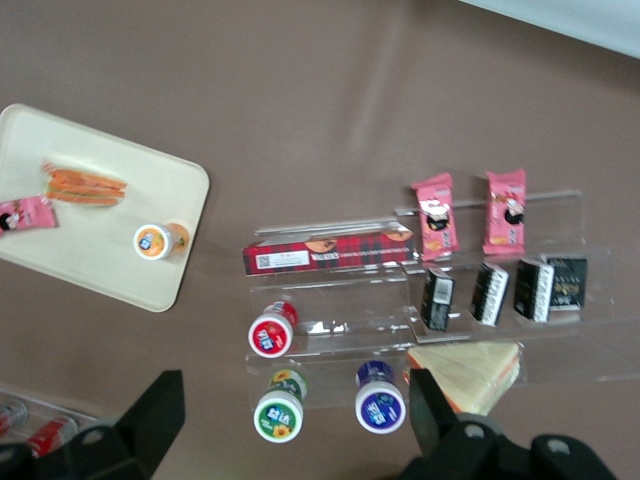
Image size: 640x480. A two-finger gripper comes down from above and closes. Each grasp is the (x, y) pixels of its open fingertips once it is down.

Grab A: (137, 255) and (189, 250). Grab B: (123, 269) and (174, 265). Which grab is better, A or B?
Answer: A

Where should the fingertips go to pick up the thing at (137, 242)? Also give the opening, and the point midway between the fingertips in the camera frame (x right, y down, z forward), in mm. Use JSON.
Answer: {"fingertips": [[157, 217], [165, 262]], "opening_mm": 72, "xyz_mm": [-258, -1, 608]}

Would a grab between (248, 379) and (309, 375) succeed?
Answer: No

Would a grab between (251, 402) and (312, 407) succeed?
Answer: Yes

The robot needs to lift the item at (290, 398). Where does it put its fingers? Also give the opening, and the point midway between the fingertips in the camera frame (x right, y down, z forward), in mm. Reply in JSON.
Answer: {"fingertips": [[252, 395], [312, 416]], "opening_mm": 76, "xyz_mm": [-50, 199, 461]}

